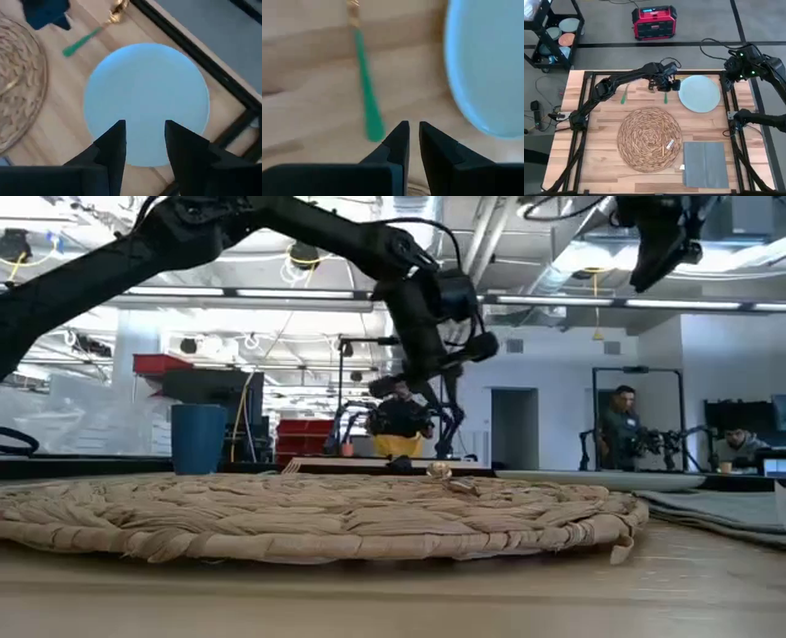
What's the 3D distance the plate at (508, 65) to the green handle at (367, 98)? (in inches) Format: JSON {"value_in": 7.3}
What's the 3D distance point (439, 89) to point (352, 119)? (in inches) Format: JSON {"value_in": 3.9}
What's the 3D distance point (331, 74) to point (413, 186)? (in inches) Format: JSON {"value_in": 6.3}
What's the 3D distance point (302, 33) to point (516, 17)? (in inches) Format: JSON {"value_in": 9.3}
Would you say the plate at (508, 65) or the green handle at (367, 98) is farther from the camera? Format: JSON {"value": "plate"}
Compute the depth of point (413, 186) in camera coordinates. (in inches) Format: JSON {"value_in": 8.3}
